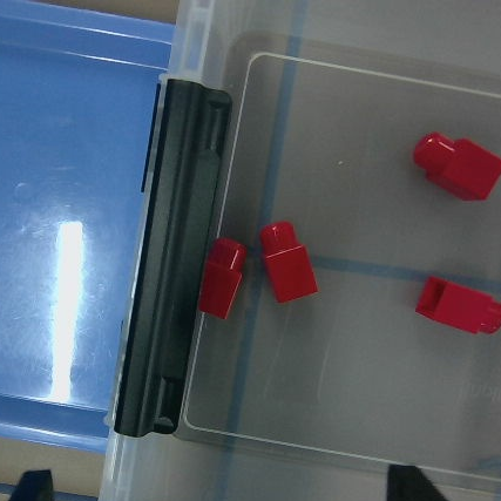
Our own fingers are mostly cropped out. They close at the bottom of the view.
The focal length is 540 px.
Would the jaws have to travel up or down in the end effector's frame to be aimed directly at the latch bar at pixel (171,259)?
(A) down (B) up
(B) up

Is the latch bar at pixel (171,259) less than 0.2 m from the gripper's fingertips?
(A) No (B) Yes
(B) Yes

